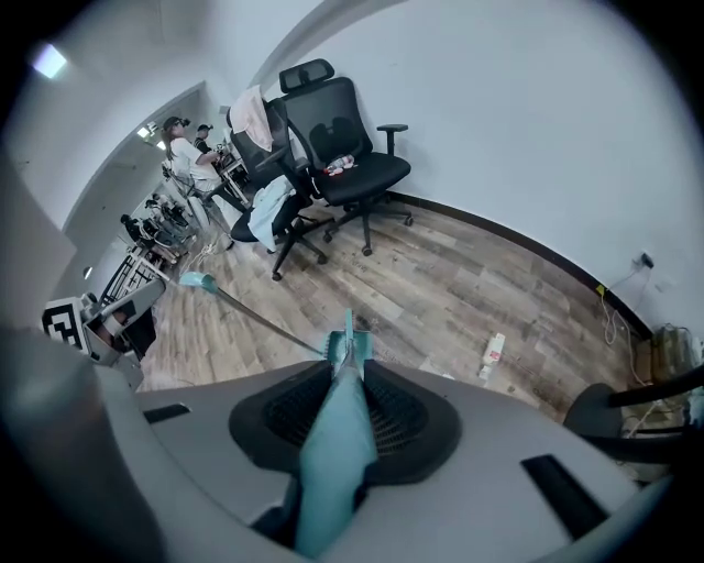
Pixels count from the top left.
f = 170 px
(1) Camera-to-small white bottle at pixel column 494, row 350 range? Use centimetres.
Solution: approx. 54.9 centimetres
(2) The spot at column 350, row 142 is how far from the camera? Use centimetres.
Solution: approx. 93.3 centimetres
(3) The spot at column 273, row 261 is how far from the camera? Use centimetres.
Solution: approx. 137.8 centimetres
